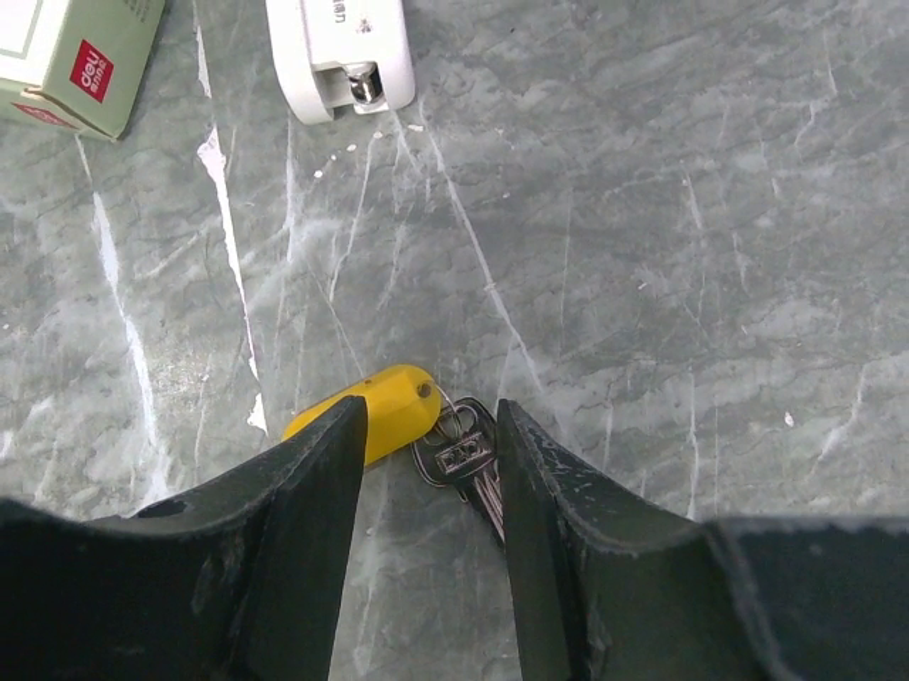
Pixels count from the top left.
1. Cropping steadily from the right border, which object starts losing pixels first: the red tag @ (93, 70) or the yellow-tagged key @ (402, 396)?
the yellow-tagged key
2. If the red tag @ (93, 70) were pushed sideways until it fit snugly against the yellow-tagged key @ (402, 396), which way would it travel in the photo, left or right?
right
